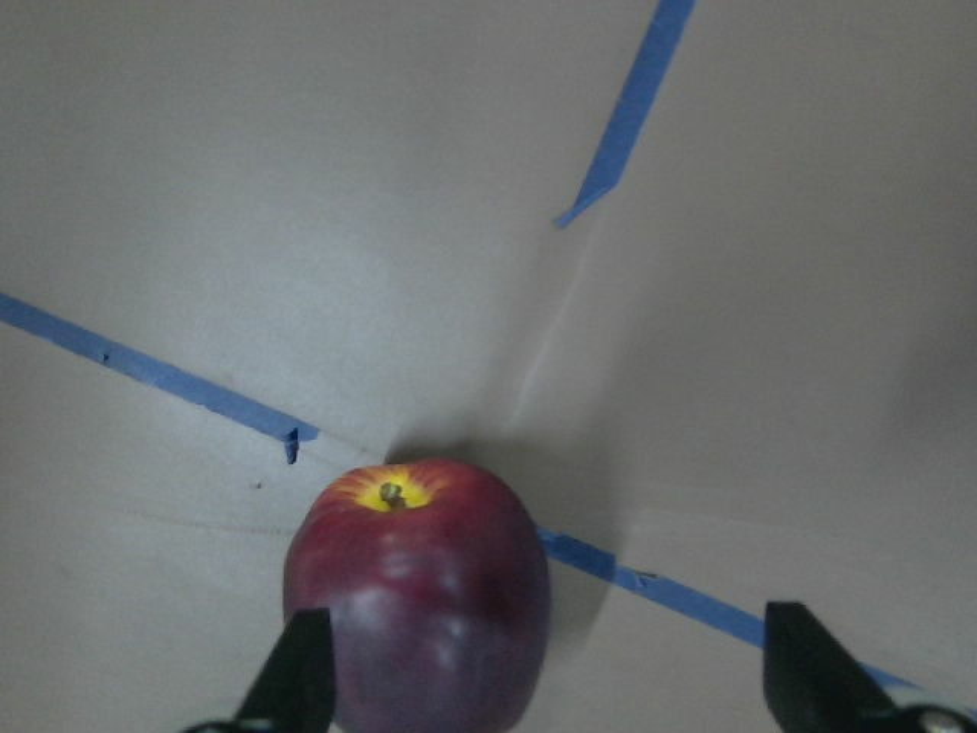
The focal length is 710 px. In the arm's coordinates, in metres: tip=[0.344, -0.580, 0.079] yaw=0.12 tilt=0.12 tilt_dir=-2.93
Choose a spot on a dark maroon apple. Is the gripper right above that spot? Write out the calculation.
Dark maroon apple: pixel (422, 556)
Spot straight below the gripper: (556, 508)
Error right in the image: about -0.033 m
Error up in the image: about 0.006 m (as if seen from straight overhead; perspective puts the point's pixel below the landing spot)
Image right, in the arm's axes = (cos(yaw), sin(yaw)) = (cos(0.12), sin(0.12)) = (0.993, 0.120)
Image up, in the arm's axes = (-sin(yaw), cos(yaw)) = (-0.120, 0.993)
Move = error right * image right + error up * image up = -0.033 * (0.993, 0.120) + 0.006 * (-0.120, 0.993) = (-0.033, 0.002) m
New position = tip + move = (0.344, -0.580) + (-0.033, 0.002) = (0.311, -0.578) m
Length of the move = sqrt((-0.033)^2 + 0.002^2) = 0.033 m
Lined up (within 0.02 m)? 0.033 >= 0.02, so no
